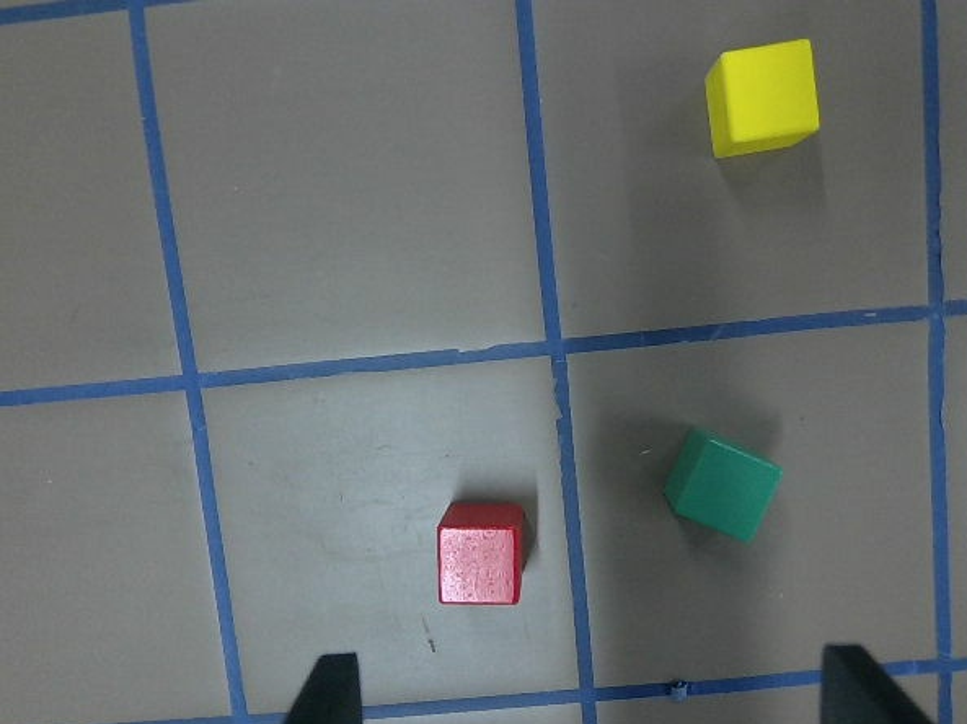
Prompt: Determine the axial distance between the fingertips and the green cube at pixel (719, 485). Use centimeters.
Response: 28.2 centimeters

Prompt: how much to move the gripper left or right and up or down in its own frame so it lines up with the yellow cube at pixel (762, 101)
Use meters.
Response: 0.116 meters right; 0.188 meters up

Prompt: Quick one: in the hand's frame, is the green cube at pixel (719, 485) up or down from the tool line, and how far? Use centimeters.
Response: 2.7 centimeters down

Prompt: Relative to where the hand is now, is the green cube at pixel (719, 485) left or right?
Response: right

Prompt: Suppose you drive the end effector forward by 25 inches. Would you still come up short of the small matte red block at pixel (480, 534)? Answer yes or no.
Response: no

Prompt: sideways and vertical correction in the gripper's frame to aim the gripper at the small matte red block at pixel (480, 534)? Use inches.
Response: 1.7 inches left; 2.3 inches down

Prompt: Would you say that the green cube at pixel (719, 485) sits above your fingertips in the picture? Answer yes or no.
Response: yes

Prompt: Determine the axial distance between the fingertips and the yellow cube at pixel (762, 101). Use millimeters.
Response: 281 millimeters

